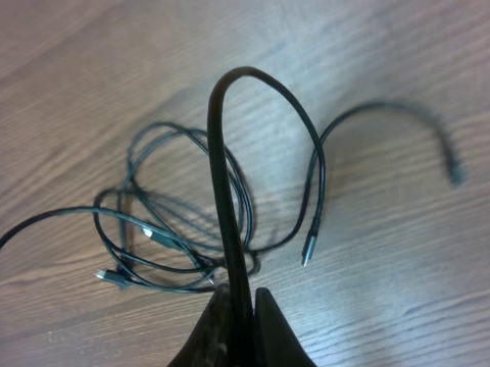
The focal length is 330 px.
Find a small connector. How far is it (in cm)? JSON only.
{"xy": [107, 275], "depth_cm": 38.1}
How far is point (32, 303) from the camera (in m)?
0.416
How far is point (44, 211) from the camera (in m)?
0.383
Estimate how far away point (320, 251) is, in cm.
33.1
